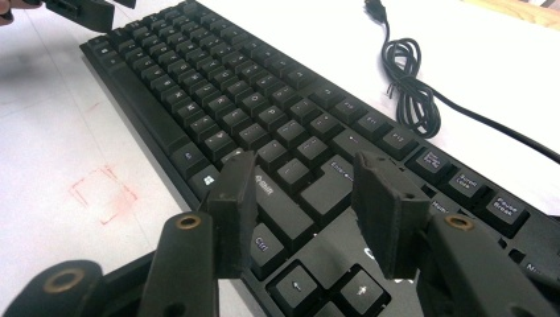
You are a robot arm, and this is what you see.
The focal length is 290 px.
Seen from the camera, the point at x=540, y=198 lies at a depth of 16.2 centimeters.
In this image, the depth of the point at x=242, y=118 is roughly 18.5 centimeters.
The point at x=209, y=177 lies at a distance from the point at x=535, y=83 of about 26.1 centimeters.
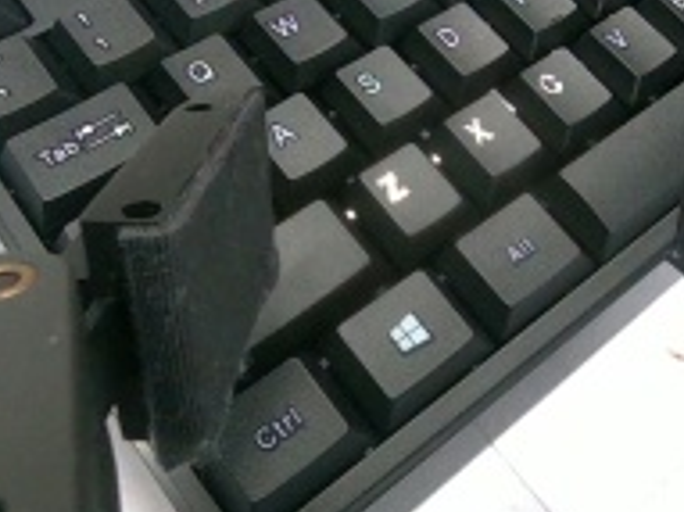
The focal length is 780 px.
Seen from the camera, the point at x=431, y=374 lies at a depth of 11.7 centimeters.
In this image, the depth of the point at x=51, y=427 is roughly 6.1 centimeters.
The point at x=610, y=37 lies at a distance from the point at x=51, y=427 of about 12.4 centimeters.
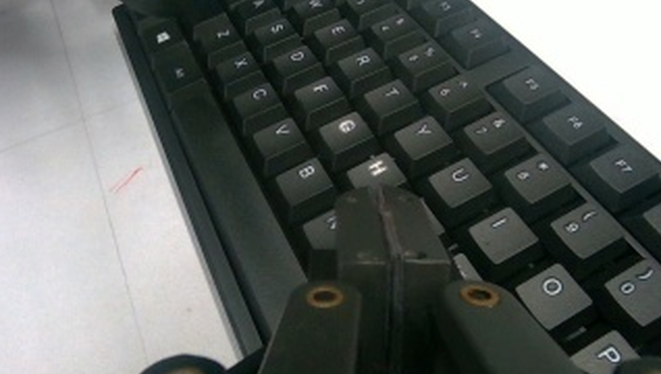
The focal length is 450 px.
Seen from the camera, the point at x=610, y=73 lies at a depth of 17.3 centimeters.
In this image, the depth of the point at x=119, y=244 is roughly 15.1 centimeters.
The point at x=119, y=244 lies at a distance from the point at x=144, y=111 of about 6.0 centimeters.
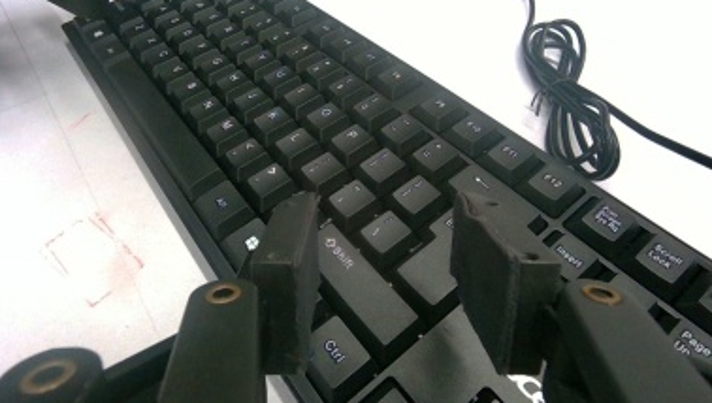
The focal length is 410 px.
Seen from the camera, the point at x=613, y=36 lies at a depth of 24.4 centimeters.
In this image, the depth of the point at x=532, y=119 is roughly 20.4 centimeters.
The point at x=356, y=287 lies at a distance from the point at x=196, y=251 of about 7.4 centimeters.
